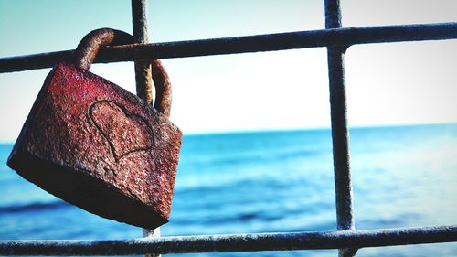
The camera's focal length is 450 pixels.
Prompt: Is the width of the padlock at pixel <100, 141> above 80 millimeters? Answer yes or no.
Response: No.

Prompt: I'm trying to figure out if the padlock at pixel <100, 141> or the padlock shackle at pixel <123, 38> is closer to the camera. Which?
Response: The padlock is in front.

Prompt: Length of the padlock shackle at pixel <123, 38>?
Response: I'd put the padlock shackle at pixel <123, 38> at 36 millimeters.

